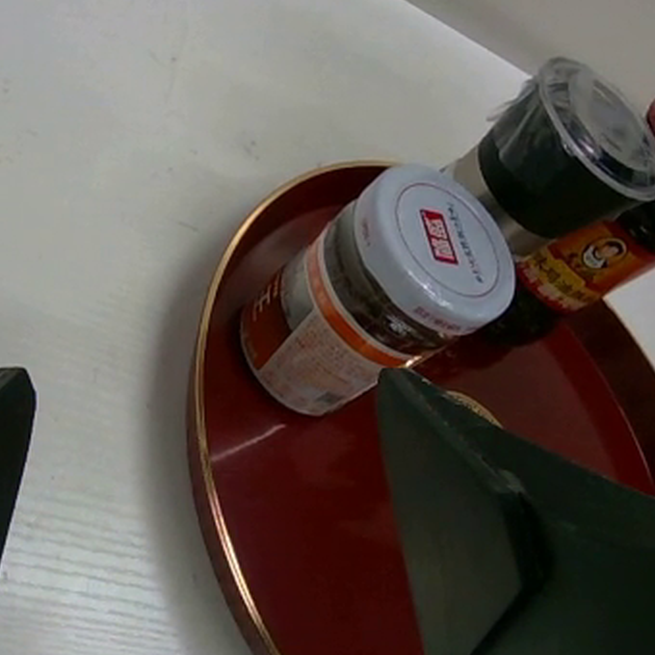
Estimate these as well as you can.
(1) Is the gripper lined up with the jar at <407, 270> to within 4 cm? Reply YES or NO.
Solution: NO
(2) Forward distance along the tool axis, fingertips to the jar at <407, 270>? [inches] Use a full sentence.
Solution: The approach depth from the fingertips to the jar at <407, 270> is about 2.9 in.
